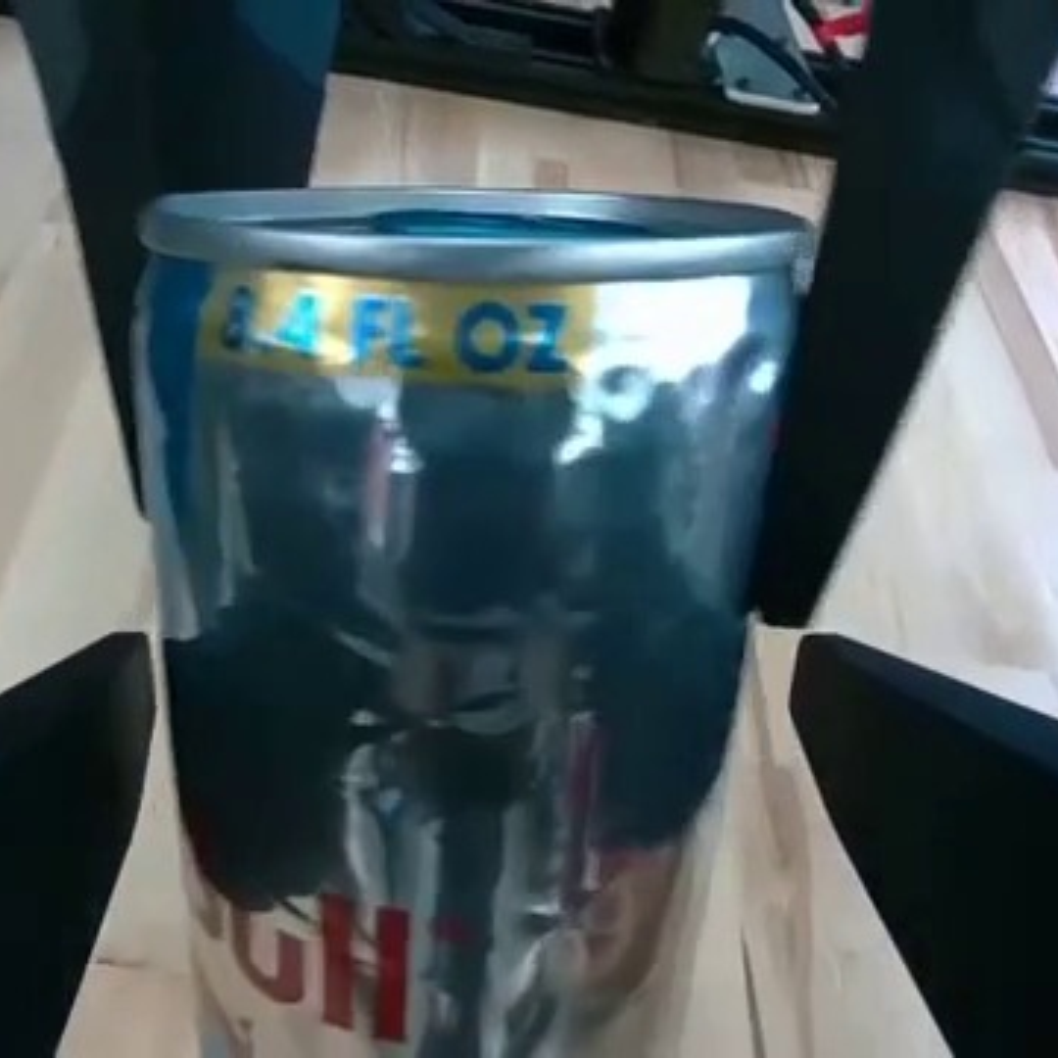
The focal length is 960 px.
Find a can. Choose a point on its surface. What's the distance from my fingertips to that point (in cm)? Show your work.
Where the fingertips would meet: at (500, 683), depth ≈ 10.9 cm
Can: at (456, 392), depth ≈ 5.4 cm
Ahead = object depth - fingertip depth = 5.4 - 10.9 = -5.5 cm
Right of the fingertips ≈ -0.8 cm
Down from the fingertips ≈ -2.6 cm
Straight-line distance = sqrt(ahead^2 + right^2 + down^2) = sqrt((-5.5)^2 + (-0.8)^2 + (-2.6)^2) = 6.1 cm
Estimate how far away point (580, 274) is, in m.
0.053
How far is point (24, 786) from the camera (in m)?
0.075
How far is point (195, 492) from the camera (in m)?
0.065
